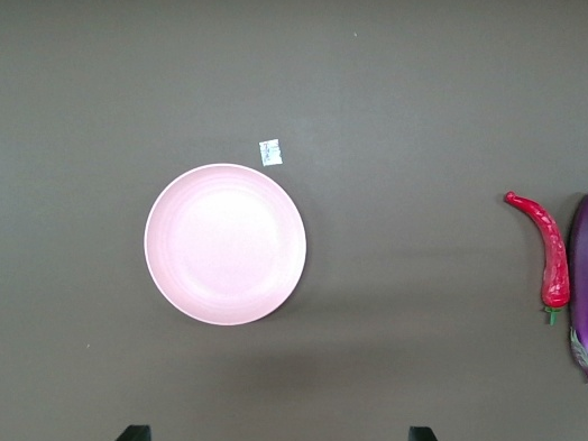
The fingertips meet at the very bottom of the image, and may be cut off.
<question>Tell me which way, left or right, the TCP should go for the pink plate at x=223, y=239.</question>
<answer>left</answer>
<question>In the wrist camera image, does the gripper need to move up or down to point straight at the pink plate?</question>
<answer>up</answer>
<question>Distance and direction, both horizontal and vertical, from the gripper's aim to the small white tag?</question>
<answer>left: 3.6 centimeters; up: 17.0 centimeters</answer>
